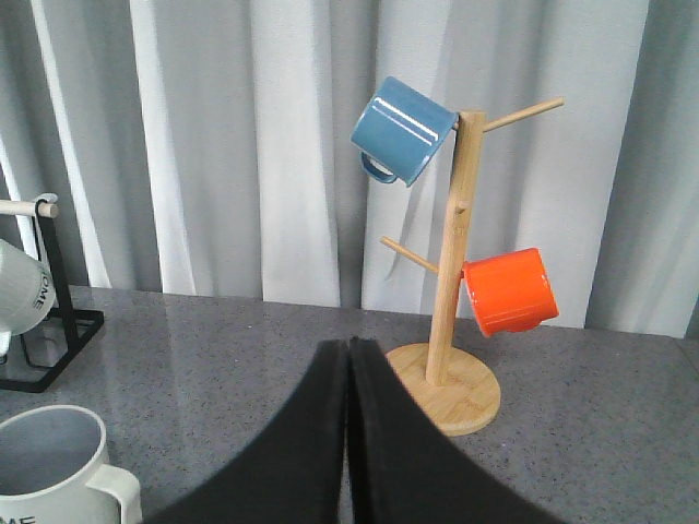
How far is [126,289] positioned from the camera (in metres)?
0.726

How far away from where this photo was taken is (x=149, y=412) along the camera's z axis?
20.63 inches

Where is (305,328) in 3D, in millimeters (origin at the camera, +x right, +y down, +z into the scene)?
(-50, 96, 658)

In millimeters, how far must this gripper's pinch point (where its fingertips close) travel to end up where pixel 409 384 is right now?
454

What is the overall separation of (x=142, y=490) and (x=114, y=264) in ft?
1.185

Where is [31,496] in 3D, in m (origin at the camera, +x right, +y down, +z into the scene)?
(-0.187, 0.147, 0.322)

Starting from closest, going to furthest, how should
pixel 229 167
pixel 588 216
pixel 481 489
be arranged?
pixel 481 489, pixel 588 216, pixel 229 167

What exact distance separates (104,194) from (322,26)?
346mm

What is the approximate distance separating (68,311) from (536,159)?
1.749ft

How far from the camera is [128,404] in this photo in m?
0.532

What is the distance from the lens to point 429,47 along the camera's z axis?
548 mm

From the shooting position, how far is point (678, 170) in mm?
573

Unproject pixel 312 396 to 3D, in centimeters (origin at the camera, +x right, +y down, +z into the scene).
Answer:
(-0.5, 2.4, 8.8)

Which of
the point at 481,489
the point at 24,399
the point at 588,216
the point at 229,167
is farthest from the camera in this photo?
the point at 229,167

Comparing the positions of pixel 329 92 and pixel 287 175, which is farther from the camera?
pixel 287 175

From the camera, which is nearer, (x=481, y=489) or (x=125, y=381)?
(x=481, y=489)

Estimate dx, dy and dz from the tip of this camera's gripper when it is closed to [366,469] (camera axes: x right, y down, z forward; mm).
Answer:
(0, -4, -47)

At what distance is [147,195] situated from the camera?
69.7 cm

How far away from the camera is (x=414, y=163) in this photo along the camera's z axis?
43.8 cm

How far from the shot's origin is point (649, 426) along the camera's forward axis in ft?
1.734

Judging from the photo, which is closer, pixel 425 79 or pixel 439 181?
pixel 425 79

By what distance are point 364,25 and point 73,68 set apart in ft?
1.061

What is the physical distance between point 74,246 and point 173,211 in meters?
0.170

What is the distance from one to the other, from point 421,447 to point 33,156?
0.727 meters

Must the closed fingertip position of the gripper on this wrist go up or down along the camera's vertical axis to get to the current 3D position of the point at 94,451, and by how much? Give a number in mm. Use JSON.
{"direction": "down", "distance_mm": 111}

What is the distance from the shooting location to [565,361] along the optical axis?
616mm

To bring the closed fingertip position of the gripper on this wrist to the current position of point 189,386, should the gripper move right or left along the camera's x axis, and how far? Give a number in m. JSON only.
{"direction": "left", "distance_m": 0.165}
